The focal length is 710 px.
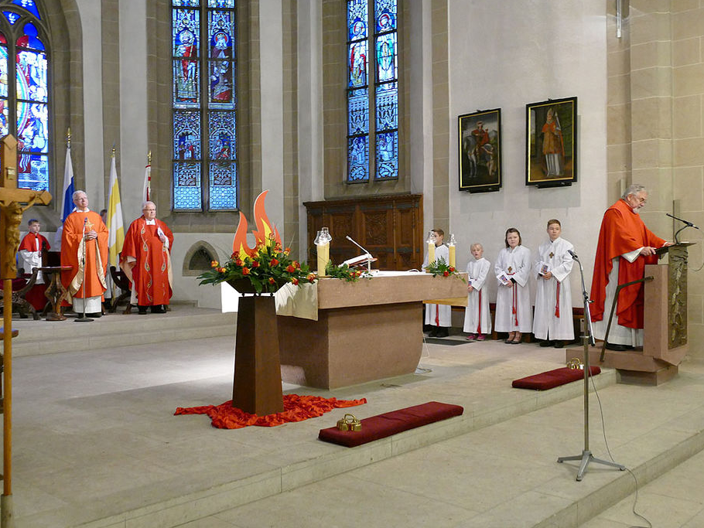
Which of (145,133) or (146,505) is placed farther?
(145,133)

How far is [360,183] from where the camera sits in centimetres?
1347

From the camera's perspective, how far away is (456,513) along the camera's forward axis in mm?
3630

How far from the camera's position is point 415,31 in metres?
12.4

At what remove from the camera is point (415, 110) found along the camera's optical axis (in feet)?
40.8

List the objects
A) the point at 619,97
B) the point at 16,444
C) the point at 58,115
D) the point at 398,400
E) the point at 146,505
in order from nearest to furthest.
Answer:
the point at 146,505
the point at 16,444
the point at 398,400
the point at 619,97
the point at 58,115

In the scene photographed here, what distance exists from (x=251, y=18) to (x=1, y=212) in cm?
1203

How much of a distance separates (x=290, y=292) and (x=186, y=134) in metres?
9.20

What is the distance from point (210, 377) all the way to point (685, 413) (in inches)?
174

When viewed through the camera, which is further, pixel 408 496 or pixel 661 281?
pixel 661 281

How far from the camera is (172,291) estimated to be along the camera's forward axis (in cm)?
1315

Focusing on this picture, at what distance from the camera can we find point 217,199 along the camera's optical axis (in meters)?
14.5

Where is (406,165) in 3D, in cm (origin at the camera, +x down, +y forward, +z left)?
(-177, 1266, -98)

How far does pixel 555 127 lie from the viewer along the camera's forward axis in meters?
10.3

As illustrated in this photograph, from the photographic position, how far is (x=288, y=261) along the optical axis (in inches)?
211

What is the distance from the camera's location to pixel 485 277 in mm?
10660

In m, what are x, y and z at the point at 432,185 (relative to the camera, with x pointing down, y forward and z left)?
(-1.33, 12.02, -1.36)

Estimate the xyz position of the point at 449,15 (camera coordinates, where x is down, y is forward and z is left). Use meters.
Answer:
(-4.10, 11.66, -1.61)

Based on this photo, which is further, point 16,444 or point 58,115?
point 58,115

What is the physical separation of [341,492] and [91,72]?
11.6m

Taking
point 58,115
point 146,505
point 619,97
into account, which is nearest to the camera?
point 146,505

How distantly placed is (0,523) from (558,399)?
4.75 metres

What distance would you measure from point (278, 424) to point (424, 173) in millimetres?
7712
